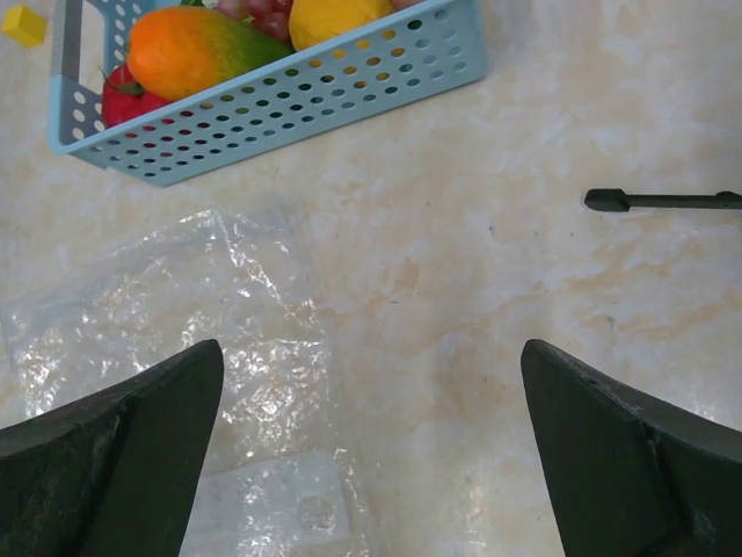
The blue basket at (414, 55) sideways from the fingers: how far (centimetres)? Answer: Should be 2.1 cm to the right.
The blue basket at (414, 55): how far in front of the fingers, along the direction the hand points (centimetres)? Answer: About 20.4 cm along the axis.
